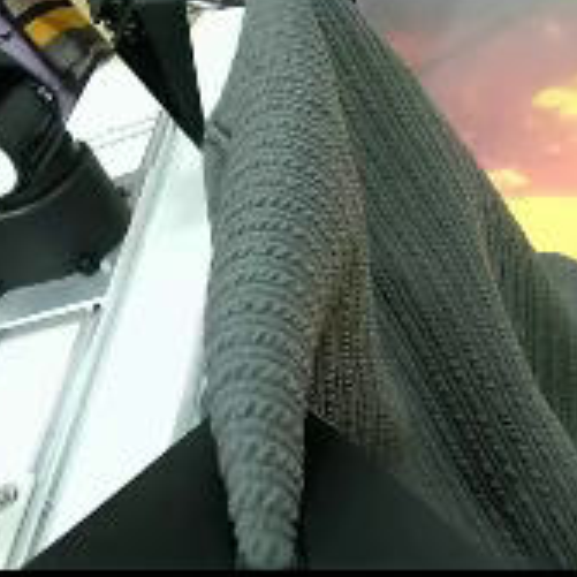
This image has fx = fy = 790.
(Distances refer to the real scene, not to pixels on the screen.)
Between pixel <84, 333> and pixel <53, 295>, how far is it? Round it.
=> About 0.07 meters.
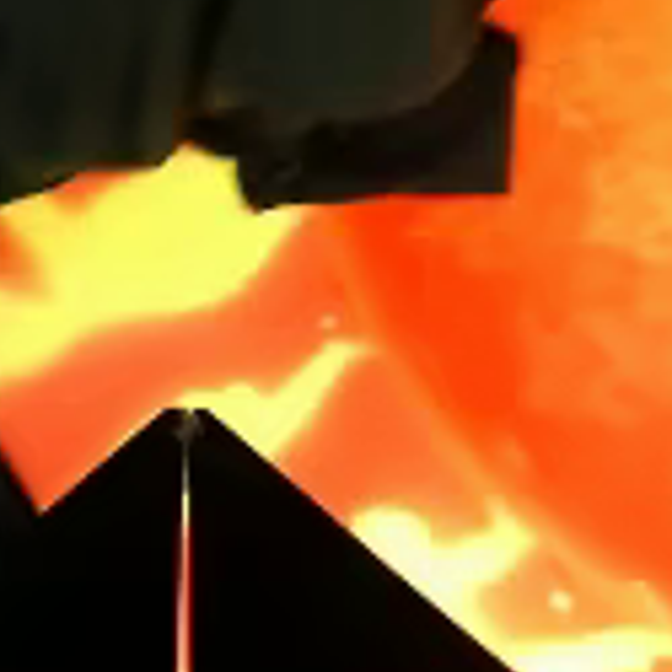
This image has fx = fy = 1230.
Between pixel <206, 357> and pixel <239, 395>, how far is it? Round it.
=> About 0.02 meters.
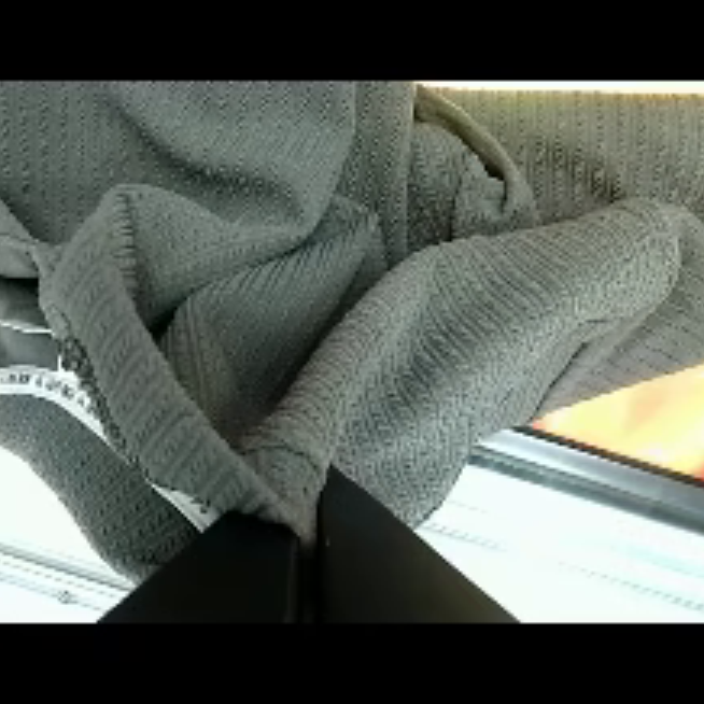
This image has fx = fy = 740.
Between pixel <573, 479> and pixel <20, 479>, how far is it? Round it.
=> About 0.29 meters.
